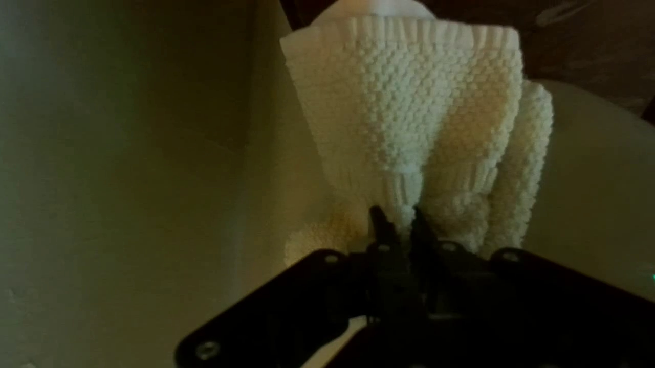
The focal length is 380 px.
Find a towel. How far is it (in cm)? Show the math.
Location: (428, 115)
Endpoints: (311, 132), (550, 127)
Apparent size = √((550 − 311)² + (132 − 127)²) = 239 px
Actual size ≈ 10.0 cm
Depth = focal length × actual size ÷ apparent size = 380 × 10.0 ÷ 239 = 15.9 cm
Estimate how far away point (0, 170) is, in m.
0.210
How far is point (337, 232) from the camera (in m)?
0.169
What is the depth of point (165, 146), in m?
0.359
